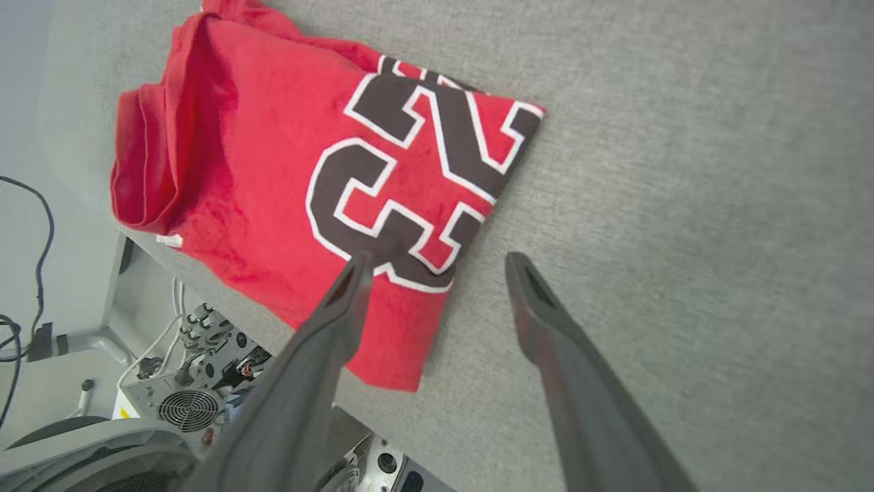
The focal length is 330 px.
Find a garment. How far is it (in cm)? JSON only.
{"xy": [311, 152], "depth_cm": 14.5}
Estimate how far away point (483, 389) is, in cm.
15.9
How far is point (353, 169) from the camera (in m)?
0.131
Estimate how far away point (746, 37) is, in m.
0.110
